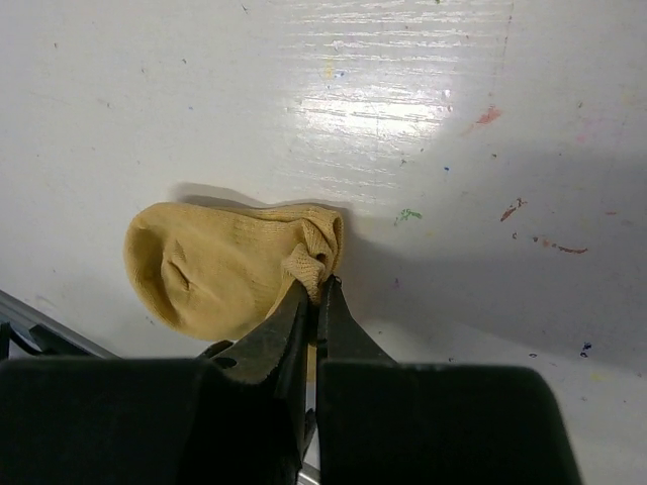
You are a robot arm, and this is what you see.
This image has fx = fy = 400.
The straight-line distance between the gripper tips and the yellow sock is 0.06 m.
